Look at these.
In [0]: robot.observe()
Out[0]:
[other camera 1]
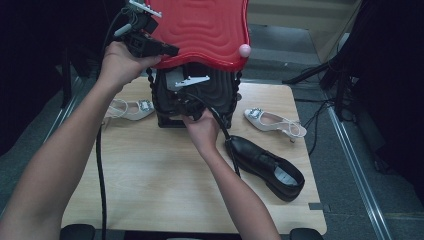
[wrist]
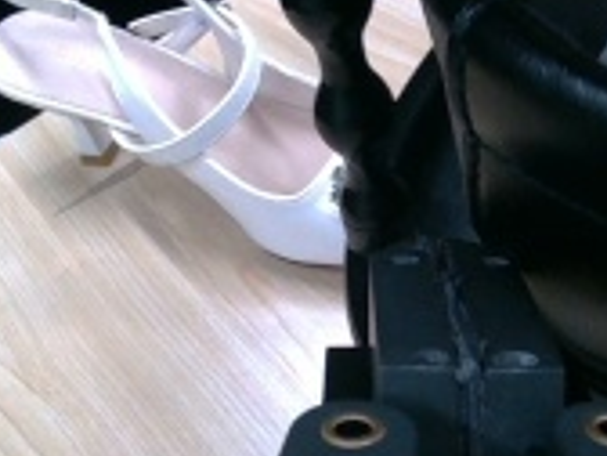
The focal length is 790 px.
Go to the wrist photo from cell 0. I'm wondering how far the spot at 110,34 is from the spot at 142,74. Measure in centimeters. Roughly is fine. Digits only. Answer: 2
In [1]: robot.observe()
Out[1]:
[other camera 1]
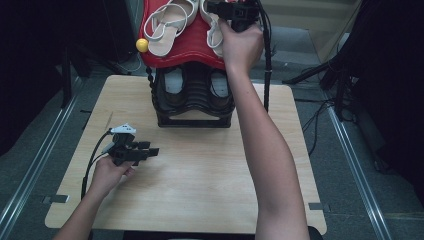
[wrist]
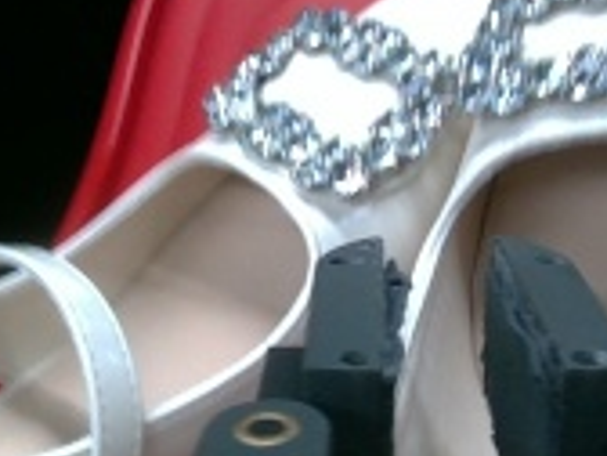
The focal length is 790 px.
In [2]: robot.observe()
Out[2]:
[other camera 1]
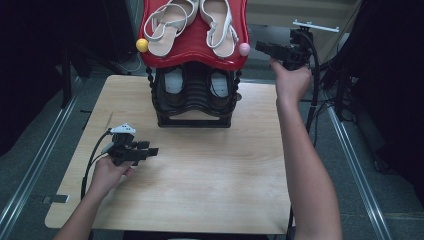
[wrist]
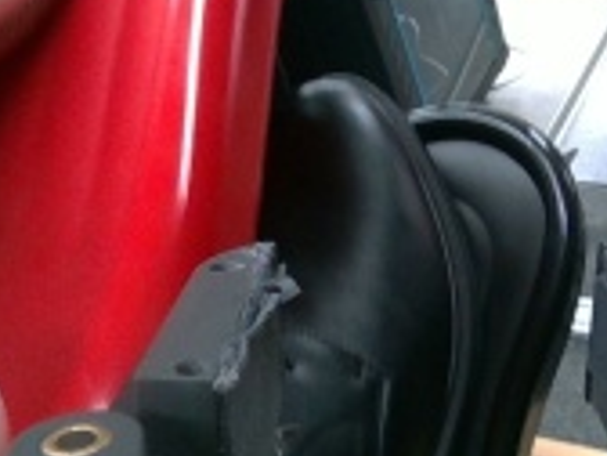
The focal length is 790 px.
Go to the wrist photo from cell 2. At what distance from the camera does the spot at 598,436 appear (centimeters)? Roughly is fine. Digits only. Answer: 117
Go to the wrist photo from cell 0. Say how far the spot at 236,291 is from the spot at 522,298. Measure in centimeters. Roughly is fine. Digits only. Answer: 24
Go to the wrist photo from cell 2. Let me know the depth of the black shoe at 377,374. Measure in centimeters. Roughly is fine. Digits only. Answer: 25
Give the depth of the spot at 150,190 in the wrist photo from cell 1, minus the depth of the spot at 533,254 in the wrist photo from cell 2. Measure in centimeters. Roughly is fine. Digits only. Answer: -8
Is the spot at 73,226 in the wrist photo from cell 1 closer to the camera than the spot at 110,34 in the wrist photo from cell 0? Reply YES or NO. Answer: YES
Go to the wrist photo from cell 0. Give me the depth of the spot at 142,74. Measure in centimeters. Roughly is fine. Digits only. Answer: 32
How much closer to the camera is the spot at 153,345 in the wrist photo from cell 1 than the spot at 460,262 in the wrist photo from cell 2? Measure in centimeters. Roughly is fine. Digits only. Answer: 7
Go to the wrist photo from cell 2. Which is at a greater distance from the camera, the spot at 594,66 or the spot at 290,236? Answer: spot at 594,66
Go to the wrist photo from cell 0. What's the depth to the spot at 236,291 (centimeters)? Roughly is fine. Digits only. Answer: 32
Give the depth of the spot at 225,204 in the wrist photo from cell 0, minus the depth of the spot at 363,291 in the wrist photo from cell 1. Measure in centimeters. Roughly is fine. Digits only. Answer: 22
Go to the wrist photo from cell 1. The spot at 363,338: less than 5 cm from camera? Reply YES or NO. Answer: NO
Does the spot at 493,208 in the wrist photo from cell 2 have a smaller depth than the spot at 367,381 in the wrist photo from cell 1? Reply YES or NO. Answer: NO
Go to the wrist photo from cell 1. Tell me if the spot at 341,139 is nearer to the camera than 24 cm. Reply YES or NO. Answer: YES
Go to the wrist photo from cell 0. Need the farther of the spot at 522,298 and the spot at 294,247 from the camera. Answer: spot at 294,247
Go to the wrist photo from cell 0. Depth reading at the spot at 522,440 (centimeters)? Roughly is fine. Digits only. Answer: 8
